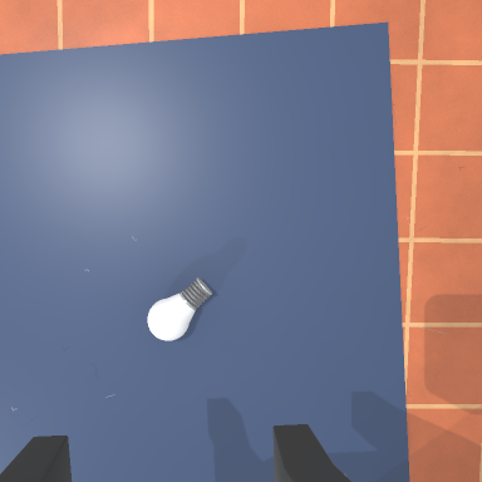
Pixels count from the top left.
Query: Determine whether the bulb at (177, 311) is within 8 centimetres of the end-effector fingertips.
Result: No.
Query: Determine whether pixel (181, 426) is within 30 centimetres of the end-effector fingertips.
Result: Yes.
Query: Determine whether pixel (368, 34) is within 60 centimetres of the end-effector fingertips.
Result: Yes.
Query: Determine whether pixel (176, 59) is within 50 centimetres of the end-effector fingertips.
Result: Yes.
